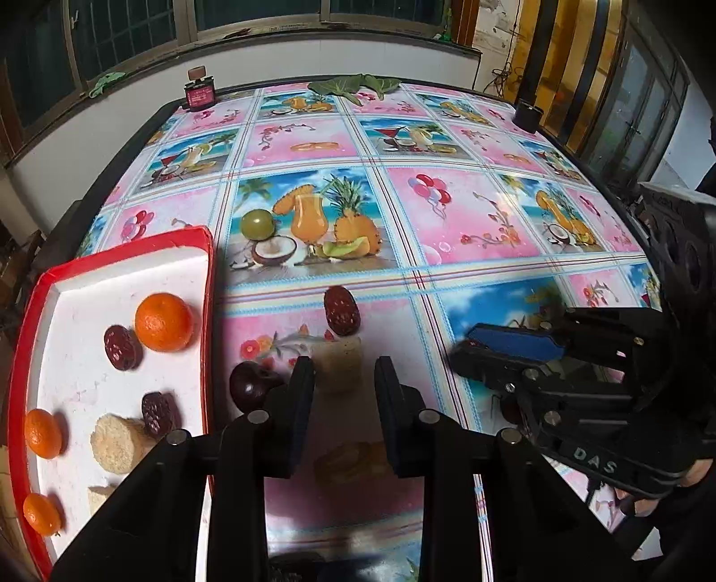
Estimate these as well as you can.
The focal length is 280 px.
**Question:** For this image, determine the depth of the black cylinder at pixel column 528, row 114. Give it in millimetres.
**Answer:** 383 millimetres

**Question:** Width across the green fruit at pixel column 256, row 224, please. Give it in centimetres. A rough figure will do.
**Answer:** 3 centimetres

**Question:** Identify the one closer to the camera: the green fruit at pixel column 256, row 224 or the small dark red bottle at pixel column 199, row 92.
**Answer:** The green fruit

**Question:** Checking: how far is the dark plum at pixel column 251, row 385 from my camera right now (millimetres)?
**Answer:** 121 millimetres

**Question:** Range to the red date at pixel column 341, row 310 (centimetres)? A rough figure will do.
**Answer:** 15 centimetres

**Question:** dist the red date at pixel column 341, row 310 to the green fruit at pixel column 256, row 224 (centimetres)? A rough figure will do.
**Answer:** 9 centimetres

